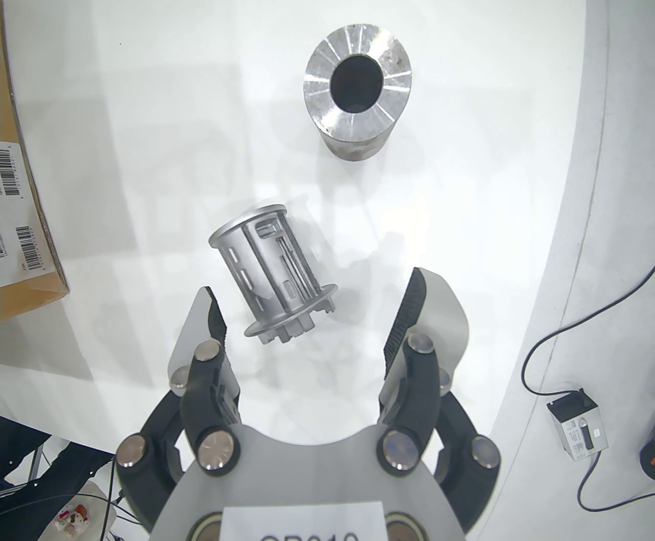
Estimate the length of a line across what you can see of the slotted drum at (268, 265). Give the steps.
Real span ≈ 6.5 cm
Opposite edges: (243, 215), (302, 333)
Span in pixels = √((302 − 243)² + (333 − 215)²) = 132 px
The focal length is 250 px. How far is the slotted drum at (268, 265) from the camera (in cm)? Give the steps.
Depth = focal length × real span ÷ span in pixels = 250 × 6.5 ÷ 132 = 12.3 cm
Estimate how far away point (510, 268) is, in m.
0.14
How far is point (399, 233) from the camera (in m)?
0.15
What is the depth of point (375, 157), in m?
0.14
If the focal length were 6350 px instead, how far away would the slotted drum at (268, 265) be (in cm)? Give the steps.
Depth = focal length × real span ÷ span in pixels = 6350 × 6.5 ÷ 132 = 312.7 cm
